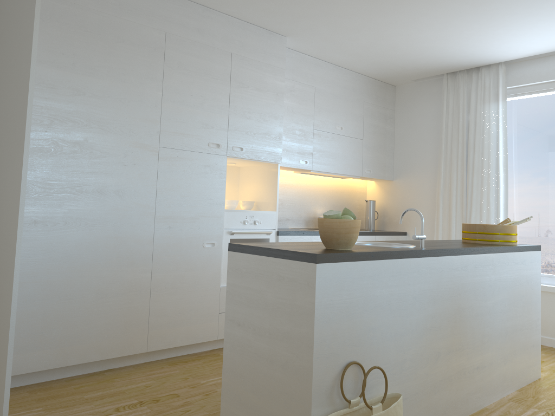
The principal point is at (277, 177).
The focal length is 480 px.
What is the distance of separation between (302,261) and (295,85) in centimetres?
298

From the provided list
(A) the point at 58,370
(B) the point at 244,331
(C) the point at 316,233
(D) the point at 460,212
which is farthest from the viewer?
(D) the point at 460,212

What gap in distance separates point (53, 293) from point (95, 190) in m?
0.69

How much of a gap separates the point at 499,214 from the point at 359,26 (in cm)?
231

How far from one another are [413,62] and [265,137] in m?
1.88

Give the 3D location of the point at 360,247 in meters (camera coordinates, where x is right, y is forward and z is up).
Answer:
(0.43, 2.46, -0.36)

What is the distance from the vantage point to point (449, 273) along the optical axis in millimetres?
2634

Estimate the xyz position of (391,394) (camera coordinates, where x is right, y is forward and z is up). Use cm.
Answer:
(51, 216, -98)

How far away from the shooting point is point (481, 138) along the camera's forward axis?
491cm

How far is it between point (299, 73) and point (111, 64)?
79.4 inches

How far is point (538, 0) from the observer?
11.3 ft

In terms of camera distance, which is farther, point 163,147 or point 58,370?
point 163,147

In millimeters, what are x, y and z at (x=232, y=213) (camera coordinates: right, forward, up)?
(-365, 3913, -293)

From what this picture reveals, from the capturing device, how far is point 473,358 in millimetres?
2790

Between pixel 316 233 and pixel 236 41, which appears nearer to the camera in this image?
pixel 236 41

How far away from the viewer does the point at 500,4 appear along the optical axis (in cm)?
352

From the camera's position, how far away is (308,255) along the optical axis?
1.97 metres

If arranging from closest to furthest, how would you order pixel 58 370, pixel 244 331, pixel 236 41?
pixel 244 331, pixel 58 370, pixel 236 41

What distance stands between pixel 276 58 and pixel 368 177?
6.17ft

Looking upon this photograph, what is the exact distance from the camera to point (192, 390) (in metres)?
2.95

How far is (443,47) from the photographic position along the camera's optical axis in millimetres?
4448

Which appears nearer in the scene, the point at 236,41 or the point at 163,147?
the point at 163,147

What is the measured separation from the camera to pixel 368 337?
7.02 ft
